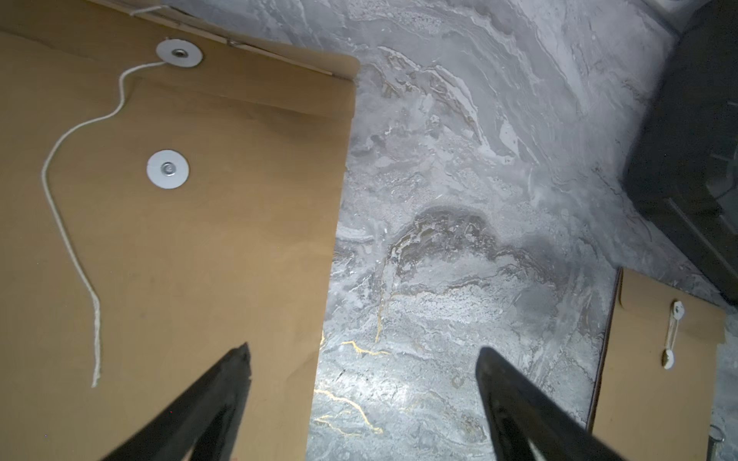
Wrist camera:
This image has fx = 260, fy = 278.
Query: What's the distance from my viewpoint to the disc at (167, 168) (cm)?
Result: About 17.7 cm.
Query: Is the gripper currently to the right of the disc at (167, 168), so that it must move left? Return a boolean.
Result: true
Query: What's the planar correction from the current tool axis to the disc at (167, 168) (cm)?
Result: 13.4 cm to the left; 3.6 cm up.
